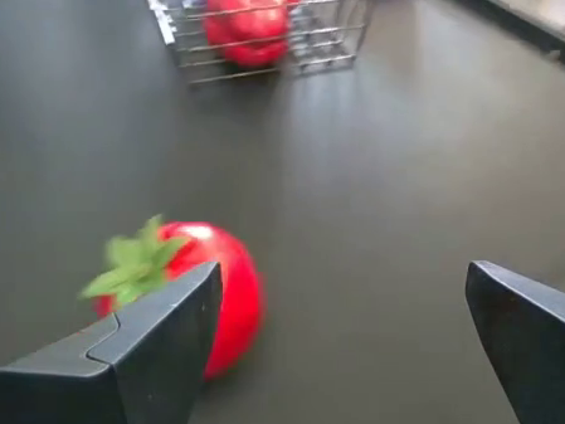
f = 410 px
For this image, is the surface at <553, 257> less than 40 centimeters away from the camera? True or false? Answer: True
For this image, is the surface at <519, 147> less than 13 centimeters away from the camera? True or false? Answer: False
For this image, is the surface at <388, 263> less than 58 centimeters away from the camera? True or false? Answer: True
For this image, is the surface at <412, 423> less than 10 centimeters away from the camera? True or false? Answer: False
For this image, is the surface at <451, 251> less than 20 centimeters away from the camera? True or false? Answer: False
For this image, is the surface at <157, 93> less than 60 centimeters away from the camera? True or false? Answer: True
